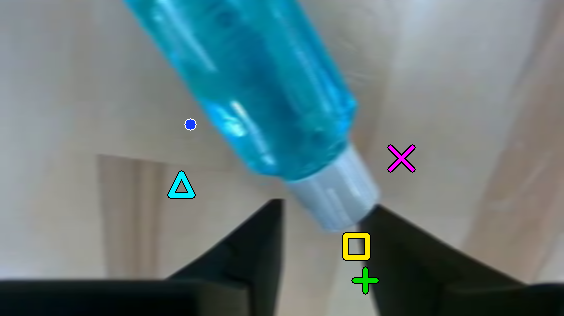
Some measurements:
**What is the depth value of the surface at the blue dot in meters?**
0.106

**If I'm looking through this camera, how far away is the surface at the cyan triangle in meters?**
0.114

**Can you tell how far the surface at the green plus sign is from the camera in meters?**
0.129

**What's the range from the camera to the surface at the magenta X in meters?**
0.109

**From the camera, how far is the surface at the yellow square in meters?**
0.123

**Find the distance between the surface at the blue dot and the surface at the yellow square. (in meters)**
0.073

